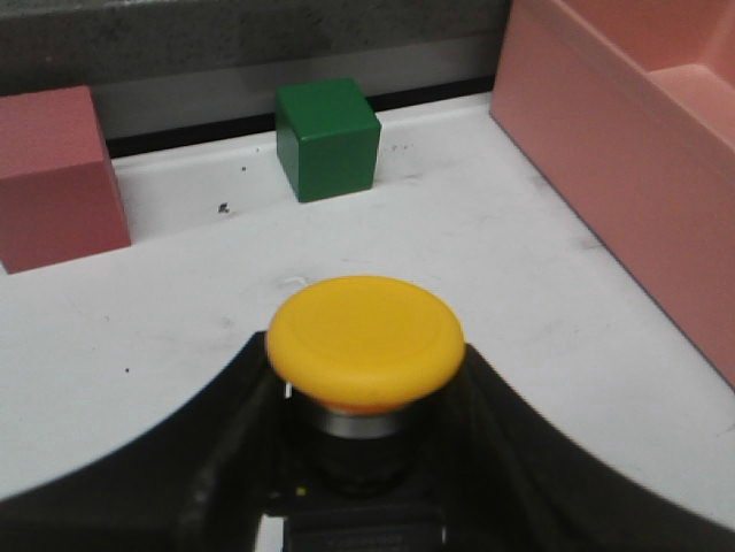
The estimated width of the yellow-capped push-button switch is 0.037 m.
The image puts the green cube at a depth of 0.312 m.
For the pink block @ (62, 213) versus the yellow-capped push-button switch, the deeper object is the pink block.
